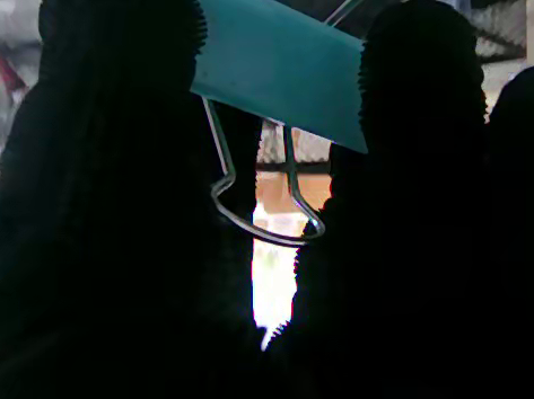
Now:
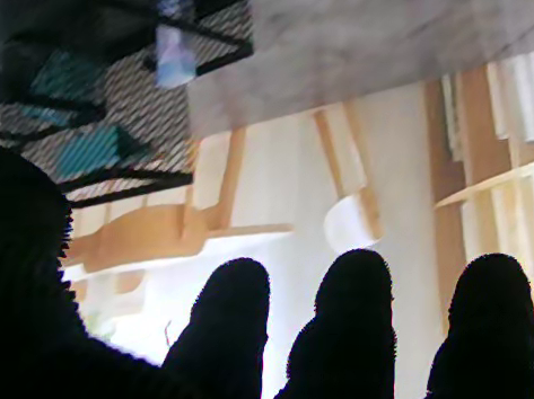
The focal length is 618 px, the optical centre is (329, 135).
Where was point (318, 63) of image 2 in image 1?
out of view
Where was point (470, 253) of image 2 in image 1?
out of view
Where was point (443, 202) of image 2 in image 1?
out of view
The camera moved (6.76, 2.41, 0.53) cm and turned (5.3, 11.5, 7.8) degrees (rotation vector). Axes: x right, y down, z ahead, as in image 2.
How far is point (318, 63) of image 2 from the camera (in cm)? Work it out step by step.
Match in image 1: out of view, so can't triangulate
Depth by eye: about 45.6 cm
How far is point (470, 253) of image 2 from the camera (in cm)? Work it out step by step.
Match in image 1: out of view, so can't triangulate
Depth by eye: about 46.1 cm
